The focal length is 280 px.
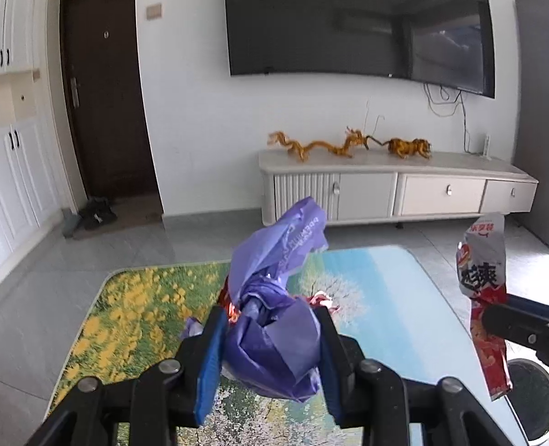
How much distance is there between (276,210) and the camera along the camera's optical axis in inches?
49.78

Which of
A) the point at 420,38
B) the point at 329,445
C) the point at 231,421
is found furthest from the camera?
the point at 420,38

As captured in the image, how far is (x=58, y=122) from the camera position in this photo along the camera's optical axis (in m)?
1.644

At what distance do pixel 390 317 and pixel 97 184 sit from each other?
8.154 feet

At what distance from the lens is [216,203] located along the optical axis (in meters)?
1.566

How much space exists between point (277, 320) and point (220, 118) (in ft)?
4.519

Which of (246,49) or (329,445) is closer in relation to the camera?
(329,445)

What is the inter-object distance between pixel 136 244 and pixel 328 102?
1308 mm

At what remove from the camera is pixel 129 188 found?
212.8cm

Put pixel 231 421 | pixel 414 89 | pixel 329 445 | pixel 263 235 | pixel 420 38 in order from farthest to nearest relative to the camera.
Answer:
1. pixel 414 89
2. pixel 420 38
3. pixel 231 421
4. pixel 329 445
5. pixel 263 235

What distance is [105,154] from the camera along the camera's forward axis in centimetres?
198.0

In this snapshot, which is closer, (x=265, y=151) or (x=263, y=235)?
(x=263, y=235)

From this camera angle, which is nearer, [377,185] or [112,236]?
[377,185]

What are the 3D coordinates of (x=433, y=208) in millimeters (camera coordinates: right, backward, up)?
(842, -1312, 86)

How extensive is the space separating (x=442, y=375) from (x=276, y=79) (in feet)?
4.382

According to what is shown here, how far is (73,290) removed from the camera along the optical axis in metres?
1.130

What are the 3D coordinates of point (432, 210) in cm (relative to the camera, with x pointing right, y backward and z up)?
(84.0, -131.8, 7.4)

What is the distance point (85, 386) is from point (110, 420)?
0.012m

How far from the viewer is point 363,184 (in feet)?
4.021

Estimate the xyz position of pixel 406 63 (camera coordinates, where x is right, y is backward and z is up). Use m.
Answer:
(0.681, -1.168, 0.840)

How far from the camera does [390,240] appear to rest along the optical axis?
1.386 metres

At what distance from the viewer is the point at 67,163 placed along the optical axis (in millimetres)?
1806

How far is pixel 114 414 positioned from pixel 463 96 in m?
1.918
